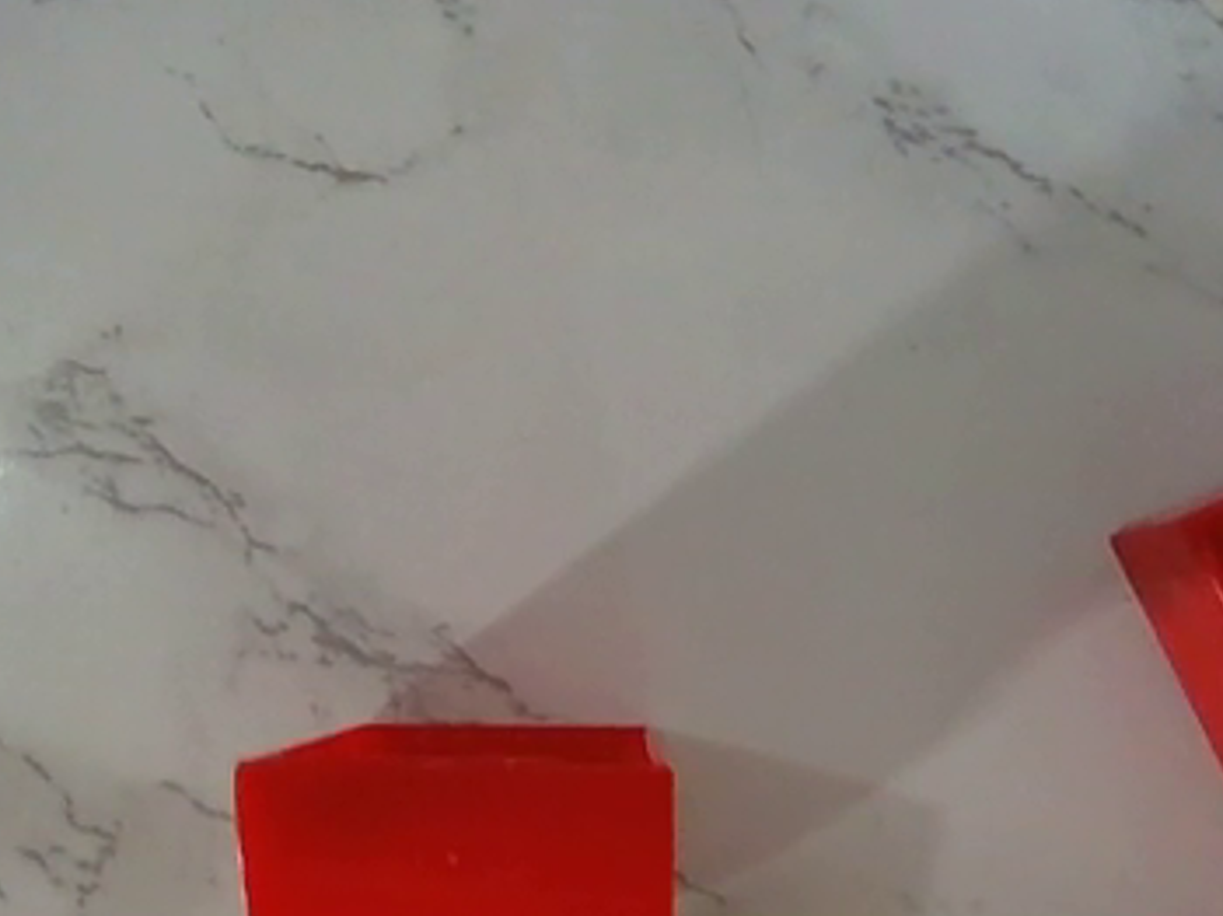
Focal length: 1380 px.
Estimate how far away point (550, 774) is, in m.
0.097
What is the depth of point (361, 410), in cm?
15.0
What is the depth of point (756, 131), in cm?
14.7
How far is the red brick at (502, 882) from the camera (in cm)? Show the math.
Actual size ~ 3.1 cm
Opposite edges: (242, 882), (676, 882)
Apparent size = 676 - 242 = 434 px
Depth = focal length * actual size / apparent size = 1380 * 3.1 / 434 = 9.9 cm
